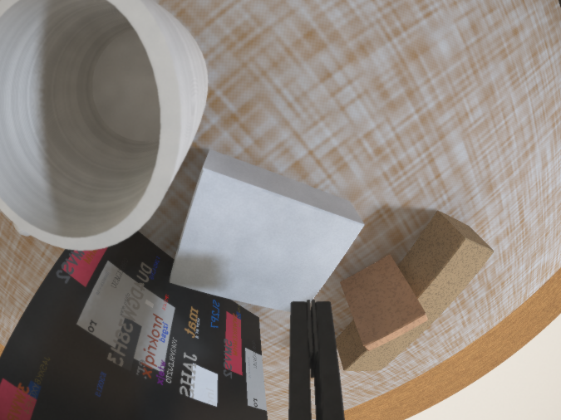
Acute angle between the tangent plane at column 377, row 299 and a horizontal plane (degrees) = 90
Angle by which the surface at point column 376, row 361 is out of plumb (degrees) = 90
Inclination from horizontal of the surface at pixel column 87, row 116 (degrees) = 82
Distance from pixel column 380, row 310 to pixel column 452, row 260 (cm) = 5.4
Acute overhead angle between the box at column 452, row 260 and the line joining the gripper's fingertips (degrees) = 66
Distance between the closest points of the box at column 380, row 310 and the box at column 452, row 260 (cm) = 0.6
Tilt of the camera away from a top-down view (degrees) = 31
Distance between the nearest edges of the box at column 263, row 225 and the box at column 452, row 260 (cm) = 6.5
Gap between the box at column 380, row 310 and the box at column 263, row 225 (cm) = 2.8
